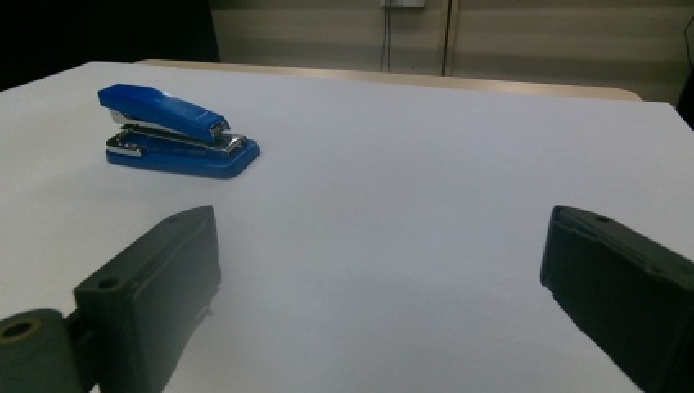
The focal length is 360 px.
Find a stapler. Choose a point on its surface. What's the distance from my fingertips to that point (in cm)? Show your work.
Where the fingertips would meet: pixel (374, 216), depth: about 11.2 cm
Stapler: pixel (174, 138), depth: about 28.8 cm
Forward = object depth - fingertip depth = 28.8 - 11.2 = 17.6 cm
Right of the fingertips: about -14.9 cm
Down from the fingertips: about -5.3 cm
Distance = sqrt(forward^2 + right^2 + down^2) = sqrt(17.6^2 + (-14.9)^2 + (-5.3)^2) = 23.7 cm
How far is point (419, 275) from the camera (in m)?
0.189
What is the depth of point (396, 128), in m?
0.330
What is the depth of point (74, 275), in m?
0.204
